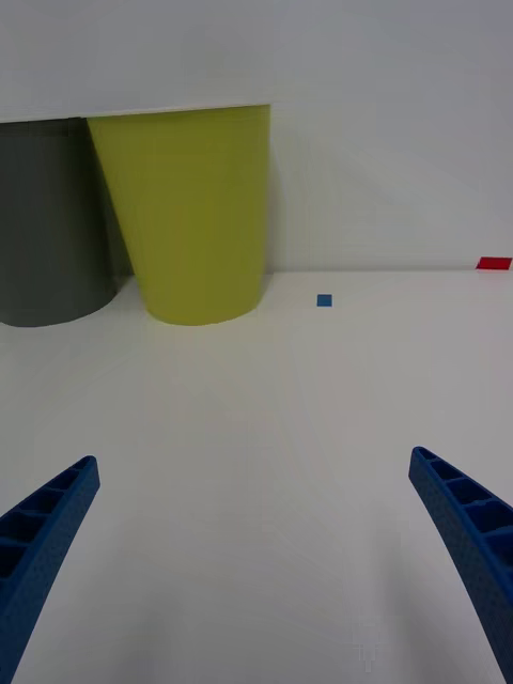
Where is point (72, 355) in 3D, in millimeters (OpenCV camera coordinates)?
(-195, 11, 455)

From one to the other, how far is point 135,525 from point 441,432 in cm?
23.3

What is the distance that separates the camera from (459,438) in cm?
31.6

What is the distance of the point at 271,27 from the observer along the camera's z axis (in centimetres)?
48.7

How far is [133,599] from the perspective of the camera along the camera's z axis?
22.5 centimetres

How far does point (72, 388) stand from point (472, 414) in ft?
1.17

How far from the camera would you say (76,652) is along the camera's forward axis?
0.669 ft

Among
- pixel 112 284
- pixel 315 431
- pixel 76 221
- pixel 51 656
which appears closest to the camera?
pixel 51 656

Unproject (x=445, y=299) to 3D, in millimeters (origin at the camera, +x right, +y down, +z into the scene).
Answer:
(243, -57, 525)

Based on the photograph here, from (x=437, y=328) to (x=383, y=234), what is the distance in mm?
193

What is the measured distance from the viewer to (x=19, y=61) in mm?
535

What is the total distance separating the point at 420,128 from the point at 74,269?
46.4cm

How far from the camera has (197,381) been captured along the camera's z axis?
40.1cm

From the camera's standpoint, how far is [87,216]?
1.631ft

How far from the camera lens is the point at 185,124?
1.223ft

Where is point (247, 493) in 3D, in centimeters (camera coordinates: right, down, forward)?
(-0.3, 10.0, 28.3)

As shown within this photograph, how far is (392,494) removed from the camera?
10.83 inches

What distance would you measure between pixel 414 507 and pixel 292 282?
15.17 inches

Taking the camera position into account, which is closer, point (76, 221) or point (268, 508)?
point (268, 508)

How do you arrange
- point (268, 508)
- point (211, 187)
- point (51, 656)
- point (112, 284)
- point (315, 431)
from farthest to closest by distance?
point (112, 284) → point (211, 187) → point (315, 431) → point (268, 508) → point (51, 656)

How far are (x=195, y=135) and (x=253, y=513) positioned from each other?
12.75 inches

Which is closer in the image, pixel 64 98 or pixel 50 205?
pixel 50 205
